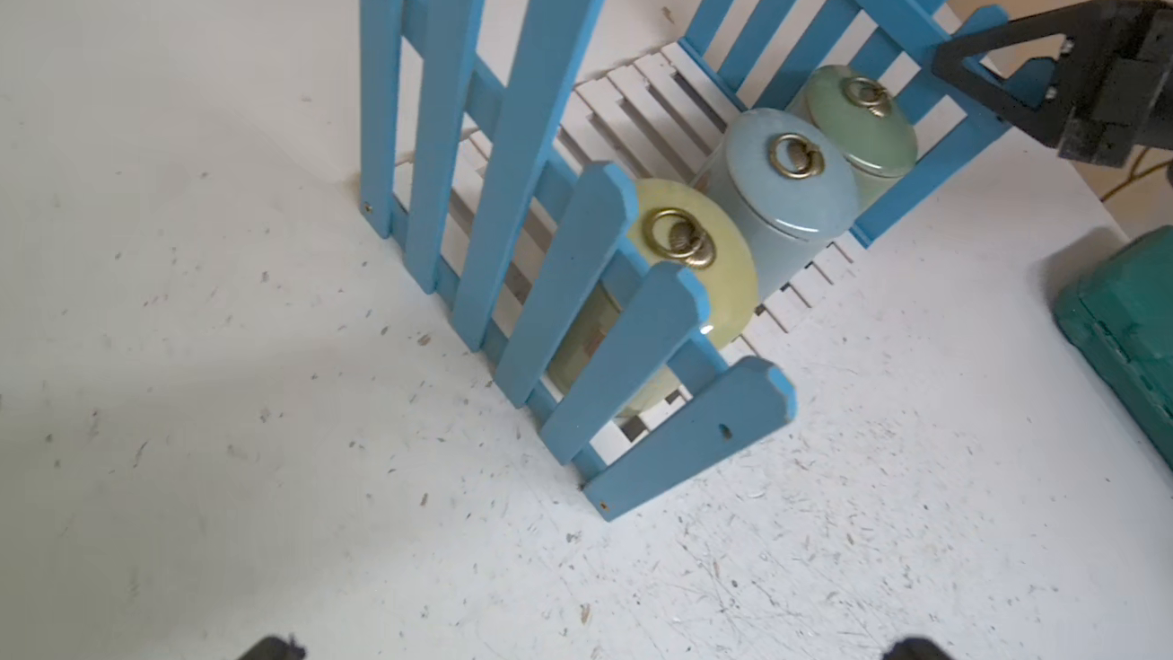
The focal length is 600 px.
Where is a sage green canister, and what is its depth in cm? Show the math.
Position in the image: (842, 102)
Endpoints: (816, 71), (897, 180)
Apparent size = √((897 − 816)² + (180 − 71)²) = 136 px
Actual size ≈ 7.6 cm
Depth = focal length × actual size ÷ apparent size = 600 × 7.6 ÷ 136 = 33.5 cm
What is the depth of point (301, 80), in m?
0.35
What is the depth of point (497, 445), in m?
0.30
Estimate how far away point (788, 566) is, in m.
0.33
